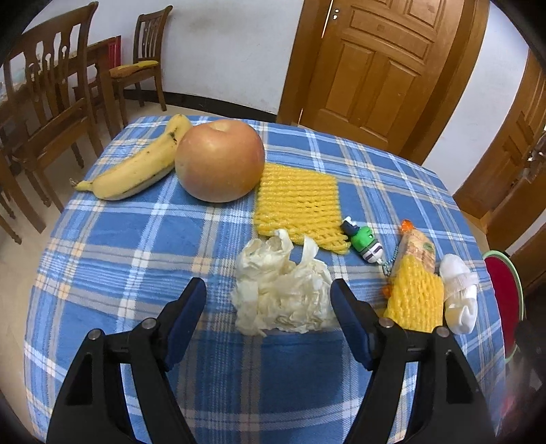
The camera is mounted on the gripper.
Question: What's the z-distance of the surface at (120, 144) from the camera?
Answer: 202 mm

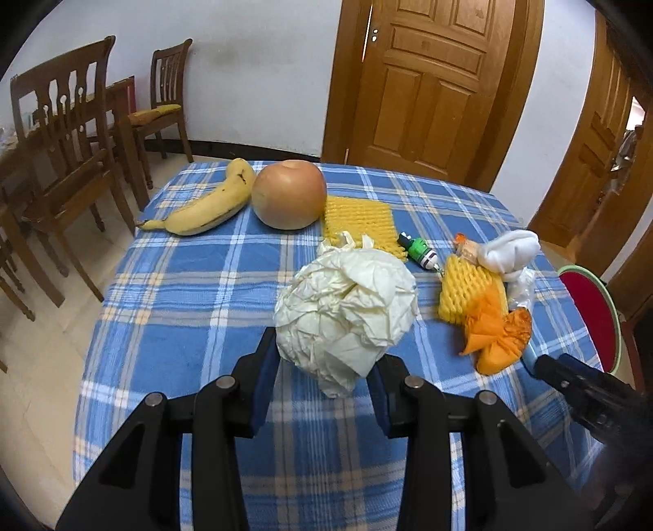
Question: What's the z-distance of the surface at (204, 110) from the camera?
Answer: 1303 mm

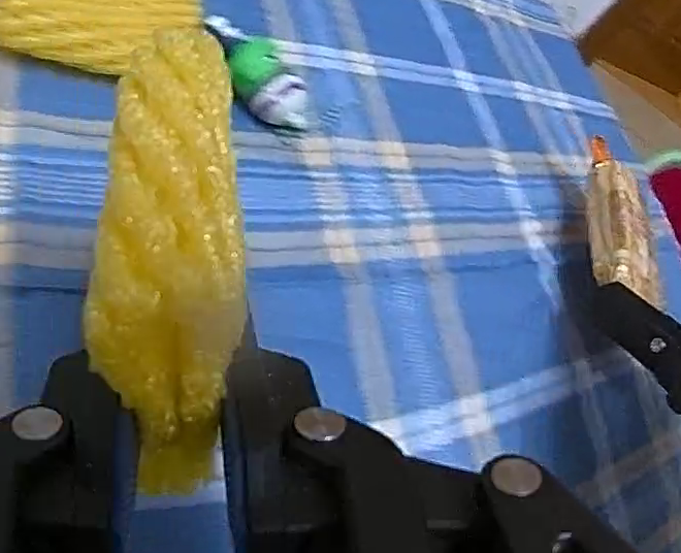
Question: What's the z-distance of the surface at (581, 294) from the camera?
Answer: 275 mm

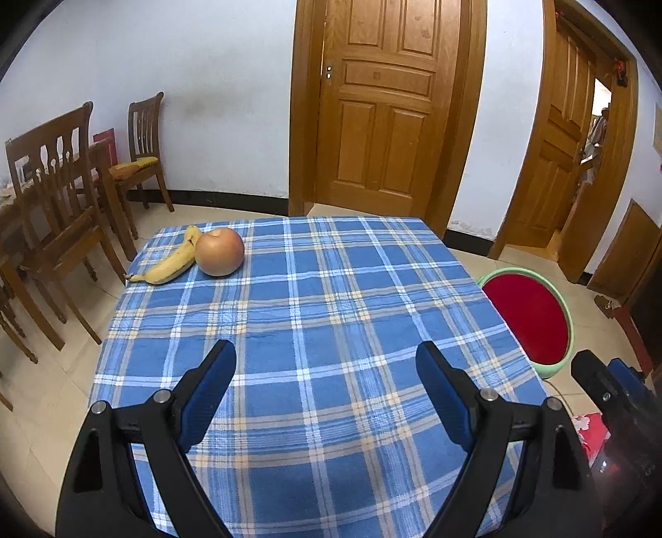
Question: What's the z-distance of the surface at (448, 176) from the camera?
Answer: 1205 mm

